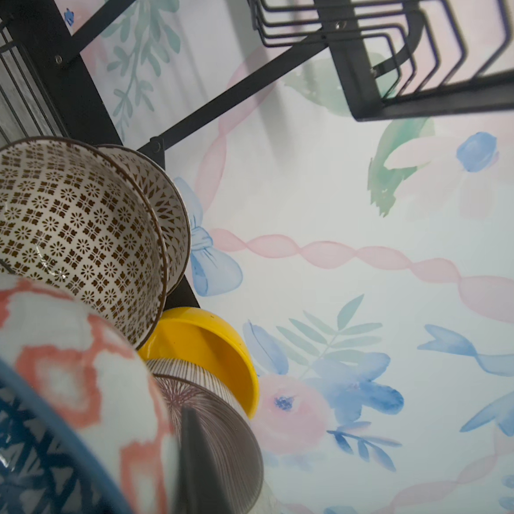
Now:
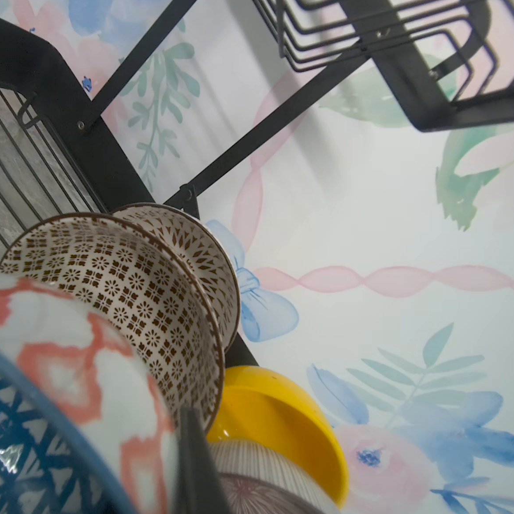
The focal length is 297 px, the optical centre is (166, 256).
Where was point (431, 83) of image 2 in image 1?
[371, 80]
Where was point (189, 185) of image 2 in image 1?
[159, 138]
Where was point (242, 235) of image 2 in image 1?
[203, 196]
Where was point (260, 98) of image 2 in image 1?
[233, 66]
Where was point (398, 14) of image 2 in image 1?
[354, 10]
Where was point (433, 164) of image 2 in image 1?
[368, 154]
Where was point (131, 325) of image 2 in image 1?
[92, 256]
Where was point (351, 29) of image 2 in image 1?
[316, 15]
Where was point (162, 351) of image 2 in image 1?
[118, 282]
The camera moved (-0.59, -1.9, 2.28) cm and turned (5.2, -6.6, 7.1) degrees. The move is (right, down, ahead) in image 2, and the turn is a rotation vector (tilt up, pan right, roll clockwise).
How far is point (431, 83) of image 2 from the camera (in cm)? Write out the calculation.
In image 1: (371, 80)
Lens distortion: small, but non-square pixels can throw off triangulation
Estimated depth ≈ 15.6 cm
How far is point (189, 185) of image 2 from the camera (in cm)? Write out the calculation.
In image 1: (159, 138)
Lens distortion: small, but non-square pixels can throw off triangulation
Estimated depth ≈ 22.5 cm
